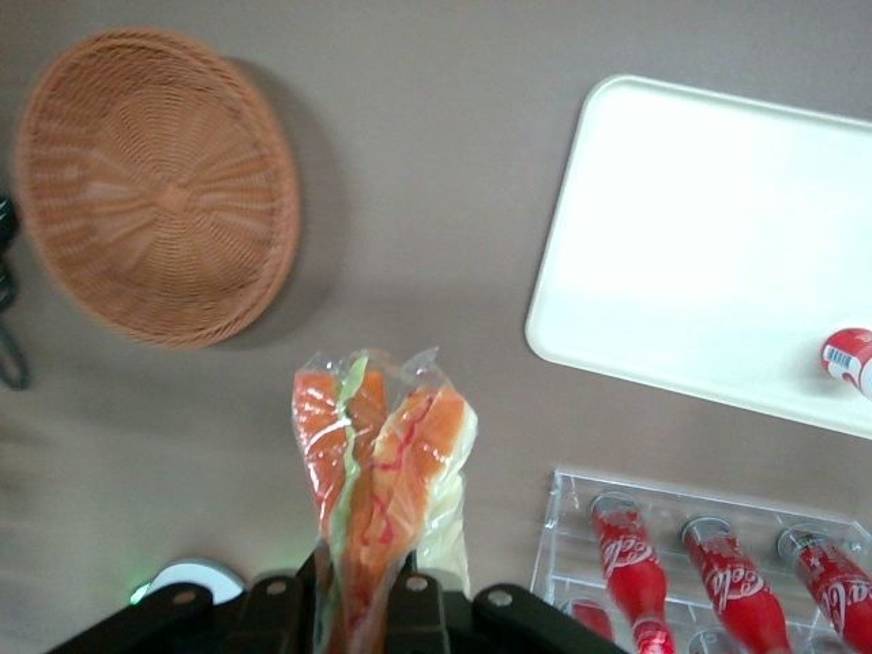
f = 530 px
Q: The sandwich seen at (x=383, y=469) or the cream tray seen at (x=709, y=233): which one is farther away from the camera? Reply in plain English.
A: Between the sandwich seen at (x=383, y=469) and the cream tray seen at (x=709, y=233), the greater distance from the camera belongs to the cream tray.
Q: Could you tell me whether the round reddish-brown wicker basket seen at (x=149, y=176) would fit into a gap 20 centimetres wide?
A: no
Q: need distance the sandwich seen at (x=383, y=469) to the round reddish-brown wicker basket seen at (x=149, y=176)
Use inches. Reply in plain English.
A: The actual distance between the sandwich seen at (x=383, y=469) and the round reddish-brown wicker basket seen at (x=149, y=176) is close to 20.3 inches.
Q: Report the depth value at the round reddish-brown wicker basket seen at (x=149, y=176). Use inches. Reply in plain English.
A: The round reddish-brown wicker basket seen at (x=149, y=176) is at a depth of 21.0 inches.
